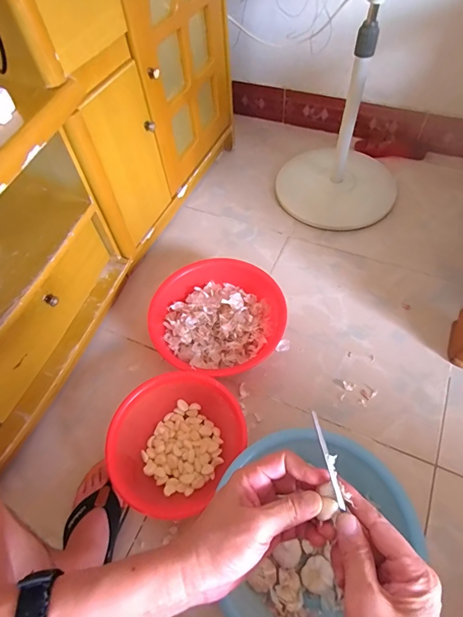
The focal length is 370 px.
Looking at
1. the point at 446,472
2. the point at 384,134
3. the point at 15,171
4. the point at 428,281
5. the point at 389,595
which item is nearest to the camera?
the point at 389,595

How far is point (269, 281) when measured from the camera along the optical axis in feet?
3.078

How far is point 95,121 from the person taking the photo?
70.9 centimetres

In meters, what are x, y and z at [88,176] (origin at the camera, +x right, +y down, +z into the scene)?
(-0.297, -0.275, 0.764)

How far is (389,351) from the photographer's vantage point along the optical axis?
0.889 meters

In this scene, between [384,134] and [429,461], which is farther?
[384,134]

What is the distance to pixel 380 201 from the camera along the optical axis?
1.138 meters

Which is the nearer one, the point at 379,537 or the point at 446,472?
the point at 379,537

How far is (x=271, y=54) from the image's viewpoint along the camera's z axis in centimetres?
123.7

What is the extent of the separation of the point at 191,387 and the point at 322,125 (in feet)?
3.513

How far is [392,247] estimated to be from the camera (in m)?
1.058

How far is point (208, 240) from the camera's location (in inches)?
43.70

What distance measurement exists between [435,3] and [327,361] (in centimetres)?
100.7

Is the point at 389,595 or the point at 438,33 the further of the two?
the point at 438,33

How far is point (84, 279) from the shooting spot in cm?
87.1

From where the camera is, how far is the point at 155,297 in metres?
0.896

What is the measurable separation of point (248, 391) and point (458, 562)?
0.499 m

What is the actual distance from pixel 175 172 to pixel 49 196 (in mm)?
350

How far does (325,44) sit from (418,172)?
19.63 inches

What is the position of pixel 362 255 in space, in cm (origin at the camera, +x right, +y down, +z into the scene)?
(37.5, -15.0, 105.0)

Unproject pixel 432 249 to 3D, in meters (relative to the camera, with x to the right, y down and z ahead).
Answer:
(0.572, -0.169, 1.049)

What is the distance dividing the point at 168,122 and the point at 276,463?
876 mm

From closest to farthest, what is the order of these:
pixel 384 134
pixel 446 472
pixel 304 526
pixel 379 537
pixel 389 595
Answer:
pixel 389 595 → pixel 379 537 → pixel 304 526 → pixel 446 472 → pixel 384 134
